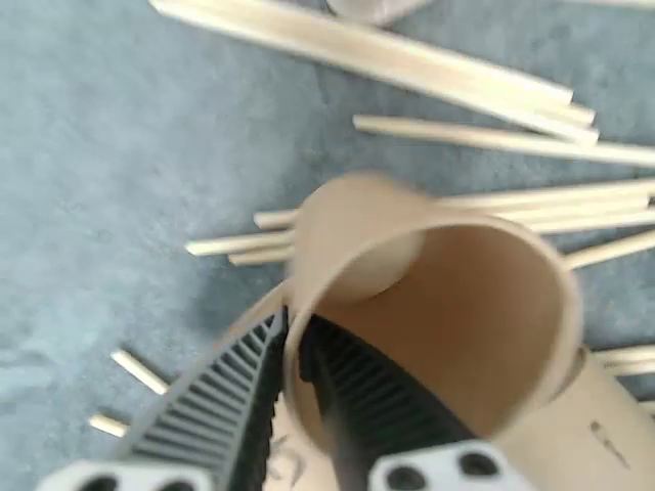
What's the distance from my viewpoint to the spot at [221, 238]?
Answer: Approximately 21.8 centimeters.
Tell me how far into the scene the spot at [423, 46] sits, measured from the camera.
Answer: About 18.9 centimeters from the camera.
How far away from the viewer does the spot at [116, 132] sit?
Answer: 21.8 centimeters or so.
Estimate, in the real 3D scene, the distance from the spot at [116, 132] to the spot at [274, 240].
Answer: About 9.1 centimeters apart.
